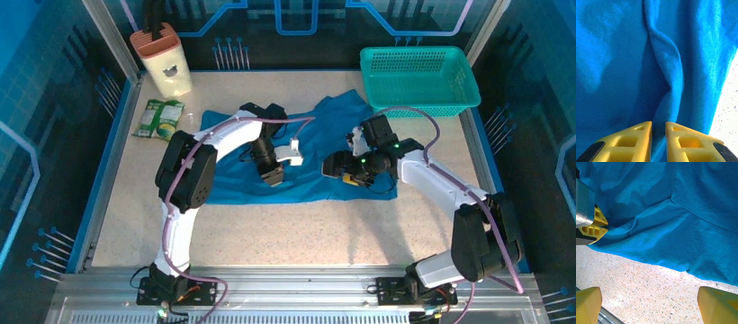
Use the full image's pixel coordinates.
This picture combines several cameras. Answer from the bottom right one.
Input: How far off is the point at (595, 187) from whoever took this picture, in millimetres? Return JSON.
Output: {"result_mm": 255}
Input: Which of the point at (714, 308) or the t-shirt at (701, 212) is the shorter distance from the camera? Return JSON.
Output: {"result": "point at (714, 308)"}
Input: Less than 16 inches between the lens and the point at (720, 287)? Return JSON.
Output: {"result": true}
